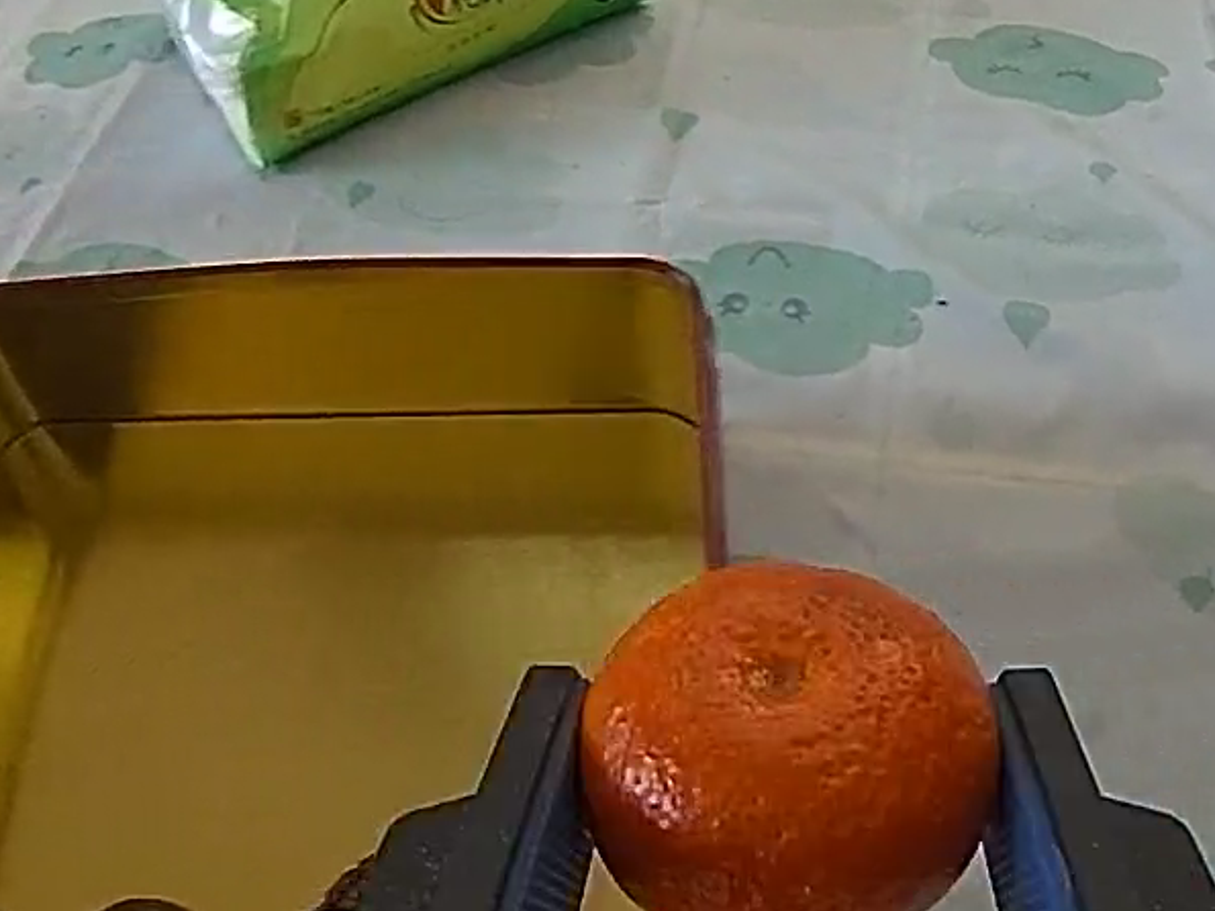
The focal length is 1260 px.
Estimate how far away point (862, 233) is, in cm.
32.3
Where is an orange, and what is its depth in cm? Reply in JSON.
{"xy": [793, 750], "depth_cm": 10.0}
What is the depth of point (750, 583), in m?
0.11
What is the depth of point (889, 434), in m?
0.28
